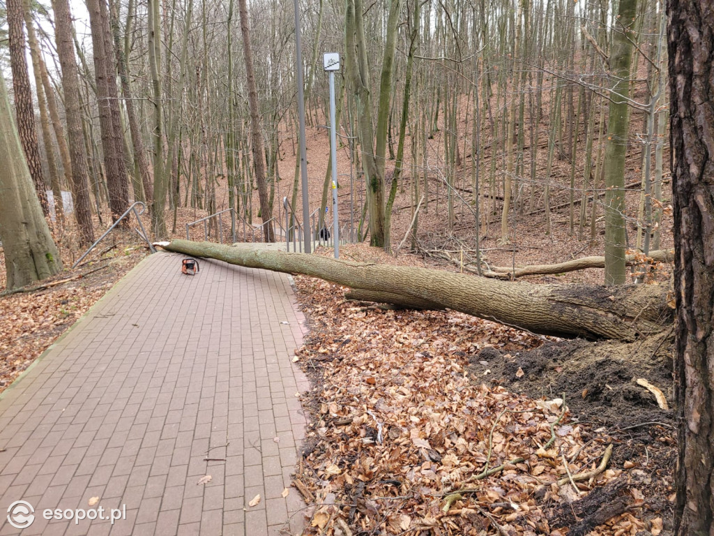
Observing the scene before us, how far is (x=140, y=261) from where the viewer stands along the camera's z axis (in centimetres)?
1136

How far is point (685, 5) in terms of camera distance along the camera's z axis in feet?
5.09

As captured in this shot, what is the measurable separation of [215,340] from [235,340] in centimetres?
29

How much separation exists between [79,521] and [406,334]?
13.4 feet

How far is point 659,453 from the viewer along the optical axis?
275cm

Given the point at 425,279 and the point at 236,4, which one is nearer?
the point at 425,279

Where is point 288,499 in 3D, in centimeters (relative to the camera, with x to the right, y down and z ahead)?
(-52, 174, 330)

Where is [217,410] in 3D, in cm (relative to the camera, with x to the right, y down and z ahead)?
(-145, 147, 452)

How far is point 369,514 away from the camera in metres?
3.05

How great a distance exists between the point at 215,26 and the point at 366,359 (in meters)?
22.1

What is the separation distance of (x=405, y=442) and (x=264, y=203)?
13394mm

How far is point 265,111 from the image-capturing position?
2462cm

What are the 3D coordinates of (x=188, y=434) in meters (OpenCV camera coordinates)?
(-1.59, 1.57, 4.13)

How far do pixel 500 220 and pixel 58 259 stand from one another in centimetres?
1633

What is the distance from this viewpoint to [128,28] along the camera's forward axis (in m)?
17.6

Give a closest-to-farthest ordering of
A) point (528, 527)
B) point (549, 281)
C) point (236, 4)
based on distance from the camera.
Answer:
point (528, 527), point (549, 281), point (236, 4)

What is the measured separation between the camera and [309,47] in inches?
1153

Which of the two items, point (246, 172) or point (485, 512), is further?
point (246, 172)

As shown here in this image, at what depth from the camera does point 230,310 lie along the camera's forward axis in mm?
7691

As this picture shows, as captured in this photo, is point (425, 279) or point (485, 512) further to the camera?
point (425, 279)

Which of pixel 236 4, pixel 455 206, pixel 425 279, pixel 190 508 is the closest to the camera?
pixel 190 508

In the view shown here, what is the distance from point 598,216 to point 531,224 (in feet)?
11.6

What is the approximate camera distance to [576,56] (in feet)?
78.5
